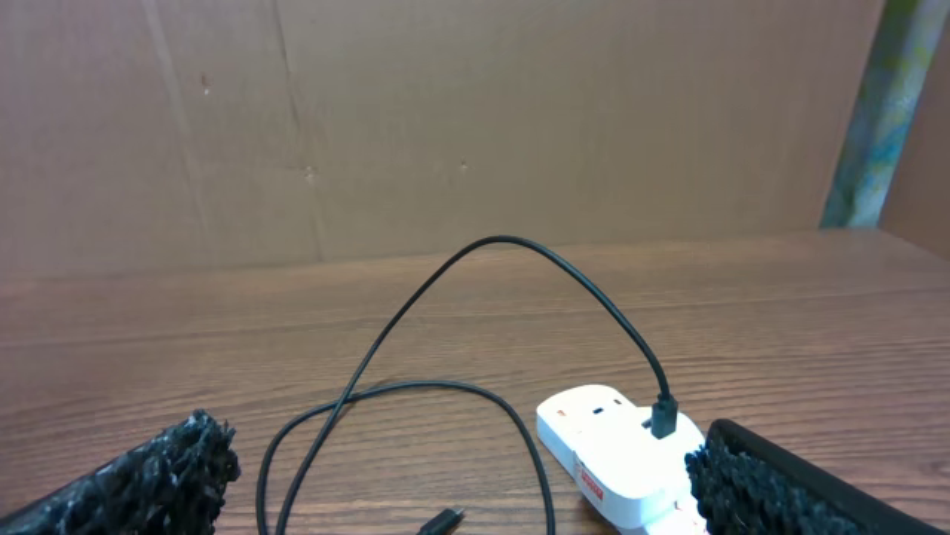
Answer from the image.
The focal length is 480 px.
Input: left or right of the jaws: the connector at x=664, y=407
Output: Horizontally, the connector at x=664, y=407 is offset from the gripper to the right.
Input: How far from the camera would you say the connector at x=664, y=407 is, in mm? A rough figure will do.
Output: The connector at x=664, y=407 sits 254 mm from the camera.
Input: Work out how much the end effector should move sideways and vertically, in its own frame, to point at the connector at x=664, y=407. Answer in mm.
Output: The sideways and vertical offset from the gripper's axis to the connector at x=664, y=407 is 101 mm right and 103 mm down.
